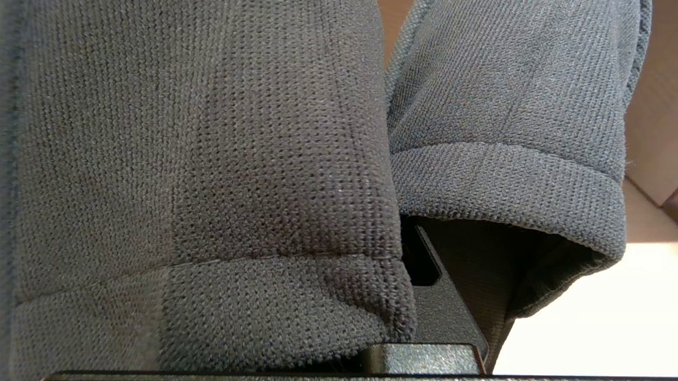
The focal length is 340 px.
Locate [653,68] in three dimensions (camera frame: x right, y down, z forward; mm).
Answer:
(972, -378, 1051)

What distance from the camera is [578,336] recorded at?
0.763 meters

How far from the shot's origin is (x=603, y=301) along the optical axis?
82.8 cm

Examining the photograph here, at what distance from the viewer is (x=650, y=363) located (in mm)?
724

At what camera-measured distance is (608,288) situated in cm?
85.3

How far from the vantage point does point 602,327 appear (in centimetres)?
78.1

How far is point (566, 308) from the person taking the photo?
811 mm

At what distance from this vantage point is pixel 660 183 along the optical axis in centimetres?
103.3

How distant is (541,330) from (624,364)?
0.537 ft

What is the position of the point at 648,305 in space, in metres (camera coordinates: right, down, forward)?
(0.749, 0.280, 0.822)

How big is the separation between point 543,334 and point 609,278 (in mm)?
277

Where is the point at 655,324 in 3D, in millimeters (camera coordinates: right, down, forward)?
(737, 312, 789)

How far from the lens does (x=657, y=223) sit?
3.334 feet

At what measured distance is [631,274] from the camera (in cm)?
88.4
